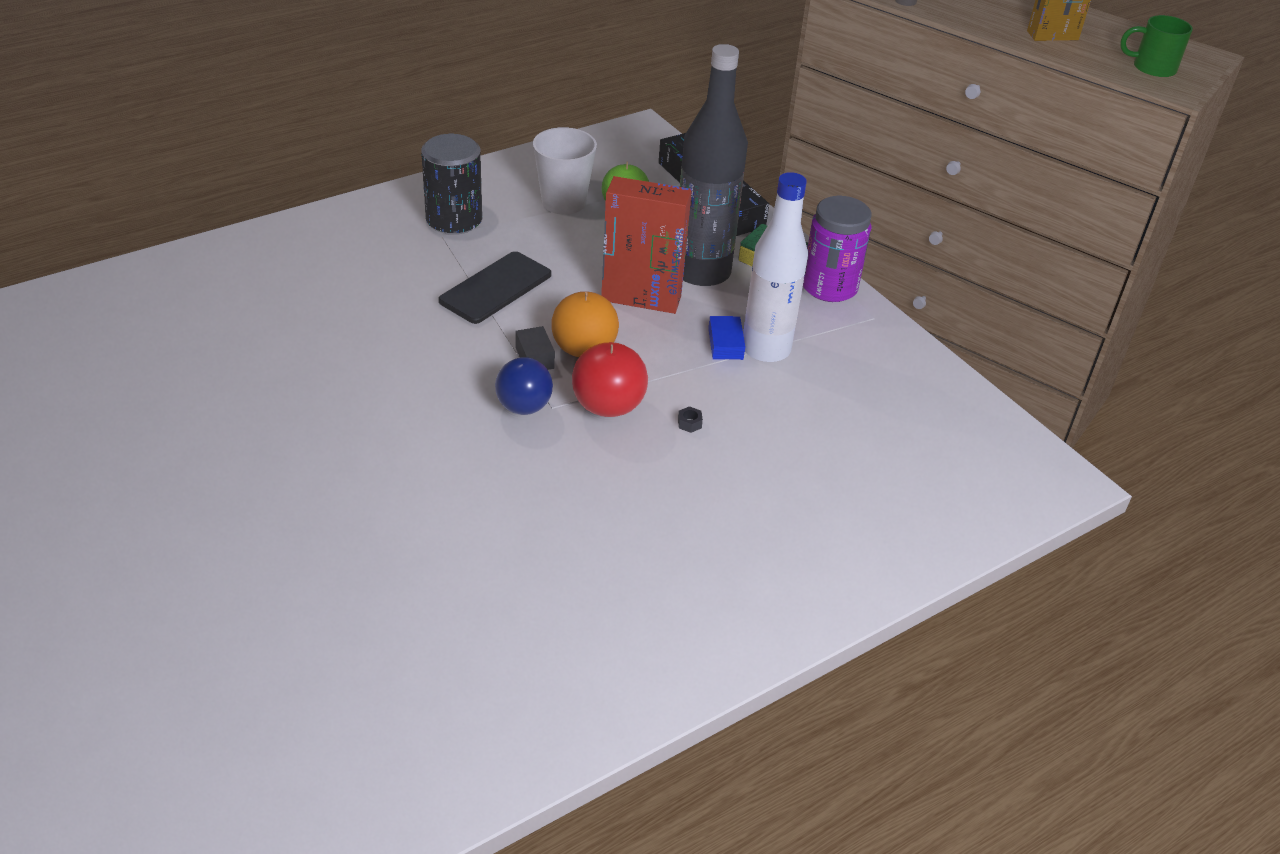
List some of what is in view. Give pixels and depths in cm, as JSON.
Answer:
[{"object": "box", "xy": [645, 244], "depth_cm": 154.2}, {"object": "ball", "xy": [524, 386], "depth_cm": 141.0}]

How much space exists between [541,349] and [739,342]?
234 mm

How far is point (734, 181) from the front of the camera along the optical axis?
1.554 m

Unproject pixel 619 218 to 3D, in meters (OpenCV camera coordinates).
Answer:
(-0.024, -0.244, 1.526)

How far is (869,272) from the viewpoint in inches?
111.67

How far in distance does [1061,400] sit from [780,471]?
1.500 metres

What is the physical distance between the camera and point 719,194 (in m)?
1.556

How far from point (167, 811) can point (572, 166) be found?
94.5cm

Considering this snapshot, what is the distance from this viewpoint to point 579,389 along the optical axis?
1.420 meters

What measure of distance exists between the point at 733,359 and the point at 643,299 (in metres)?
0.141

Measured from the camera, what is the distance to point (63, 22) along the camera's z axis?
4.010 metres

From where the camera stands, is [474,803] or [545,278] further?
[545,278]

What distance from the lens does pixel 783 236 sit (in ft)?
4.716

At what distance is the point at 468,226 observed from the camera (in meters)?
1.694

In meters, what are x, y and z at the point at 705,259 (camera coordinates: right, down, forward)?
(0.081, -0.208, 1.620)

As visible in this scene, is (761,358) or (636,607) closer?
(636,607)

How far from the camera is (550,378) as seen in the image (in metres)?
1.434

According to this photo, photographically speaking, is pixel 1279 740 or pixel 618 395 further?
pixel 1279 740
